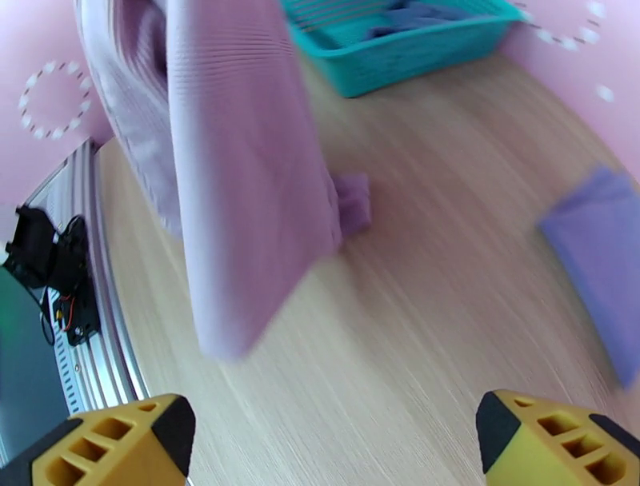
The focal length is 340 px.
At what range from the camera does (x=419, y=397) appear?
27.5cm

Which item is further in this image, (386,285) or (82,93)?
(82,93)

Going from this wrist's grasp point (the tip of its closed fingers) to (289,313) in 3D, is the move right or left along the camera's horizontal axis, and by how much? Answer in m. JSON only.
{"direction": "left", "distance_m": 0.043}

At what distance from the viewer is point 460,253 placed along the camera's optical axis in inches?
12.64

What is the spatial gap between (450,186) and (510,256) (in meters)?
0.101

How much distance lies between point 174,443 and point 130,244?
1.249 ft

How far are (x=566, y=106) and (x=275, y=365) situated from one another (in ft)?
1.779

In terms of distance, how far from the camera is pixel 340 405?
0.924 feet

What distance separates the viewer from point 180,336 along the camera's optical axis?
0.326 m

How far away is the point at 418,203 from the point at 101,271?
0.413m

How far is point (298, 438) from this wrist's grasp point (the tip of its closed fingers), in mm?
223

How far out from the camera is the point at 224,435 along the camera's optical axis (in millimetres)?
281

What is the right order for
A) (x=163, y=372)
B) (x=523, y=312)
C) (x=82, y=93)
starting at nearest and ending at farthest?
(x=523, y=312)
(x=163, y=372)
(x=82, y=93)

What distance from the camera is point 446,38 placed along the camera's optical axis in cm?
34.8

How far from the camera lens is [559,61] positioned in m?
0.355

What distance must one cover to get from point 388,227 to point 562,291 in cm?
20.4

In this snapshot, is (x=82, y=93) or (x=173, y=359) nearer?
(x=173, y=359)

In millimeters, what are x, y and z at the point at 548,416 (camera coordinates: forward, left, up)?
(67, -58, -44)

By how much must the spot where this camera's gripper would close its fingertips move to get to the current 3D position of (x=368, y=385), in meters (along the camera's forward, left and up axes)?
(0.196, -0.031, -0.071)

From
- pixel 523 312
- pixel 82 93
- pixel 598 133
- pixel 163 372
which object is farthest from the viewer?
pixel 82 93

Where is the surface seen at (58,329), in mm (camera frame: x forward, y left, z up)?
(350, 398, -113)

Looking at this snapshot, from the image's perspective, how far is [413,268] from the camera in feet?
1.059

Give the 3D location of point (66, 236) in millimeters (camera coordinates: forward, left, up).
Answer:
(395, 415, 25)

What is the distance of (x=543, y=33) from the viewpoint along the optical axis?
34.7cm

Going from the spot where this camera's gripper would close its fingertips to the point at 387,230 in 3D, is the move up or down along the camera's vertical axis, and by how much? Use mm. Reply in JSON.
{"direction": "up", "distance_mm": 71}

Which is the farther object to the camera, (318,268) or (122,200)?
(122,200)

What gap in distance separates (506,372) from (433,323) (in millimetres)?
90
